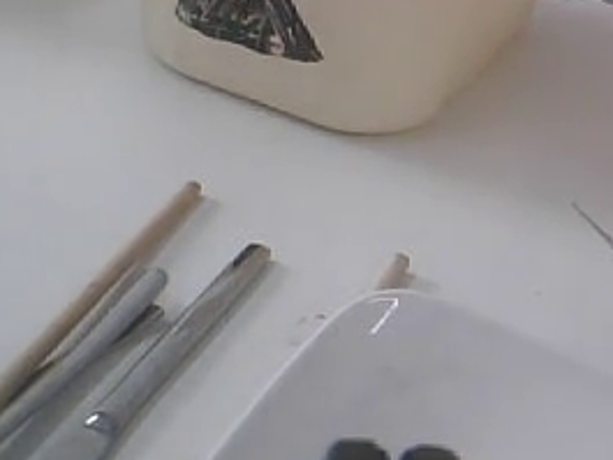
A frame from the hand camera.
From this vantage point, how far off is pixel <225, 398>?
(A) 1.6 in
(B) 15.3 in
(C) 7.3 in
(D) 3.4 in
B
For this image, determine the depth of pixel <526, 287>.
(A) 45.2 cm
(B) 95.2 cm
A
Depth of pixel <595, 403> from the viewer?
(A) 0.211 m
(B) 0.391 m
B
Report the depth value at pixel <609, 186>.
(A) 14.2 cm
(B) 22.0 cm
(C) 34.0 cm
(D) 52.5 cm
D
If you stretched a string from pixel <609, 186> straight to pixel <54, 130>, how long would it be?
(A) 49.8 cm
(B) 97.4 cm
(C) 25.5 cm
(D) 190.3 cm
C
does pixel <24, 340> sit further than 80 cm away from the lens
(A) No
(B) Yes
A
